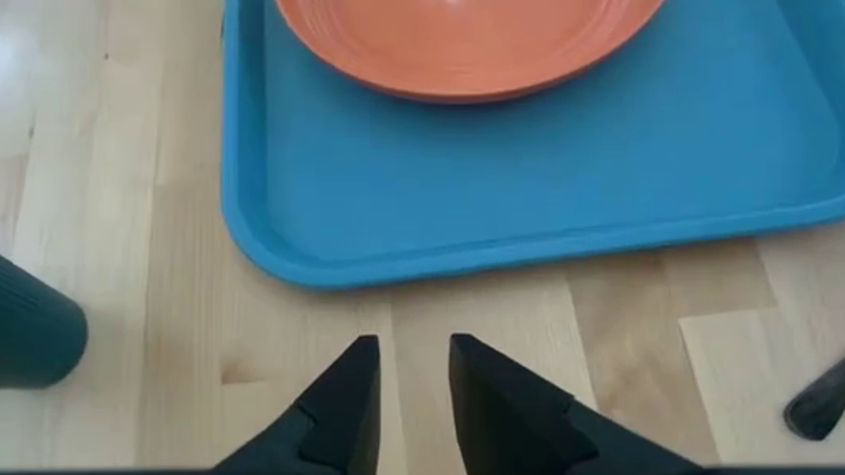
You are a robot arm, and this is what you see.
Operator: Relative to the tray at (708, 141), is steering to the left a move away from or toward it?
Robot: away from
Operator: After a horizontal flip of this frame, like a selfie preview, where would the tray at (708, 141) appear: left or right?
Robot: left
